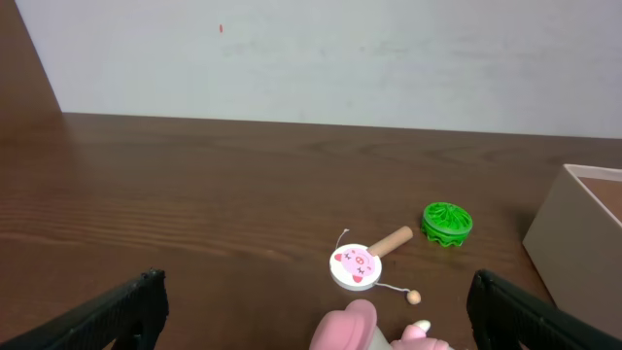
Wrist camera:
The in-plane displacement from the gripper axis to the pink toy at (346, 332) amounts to 2.1 centimetres right and 10.6 centimetres down.
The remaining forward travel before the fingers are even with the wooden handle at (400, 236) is 20.3 centimetres.
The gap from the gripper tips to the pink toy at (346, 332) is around 12.6 centimetres.
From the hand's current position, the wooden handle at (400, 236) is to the right.
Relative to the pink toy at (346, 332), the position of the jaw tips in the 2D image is higher.
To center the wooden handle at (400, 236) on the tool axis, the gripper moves 9.2 centimetres right and 13.4 centimetres down.
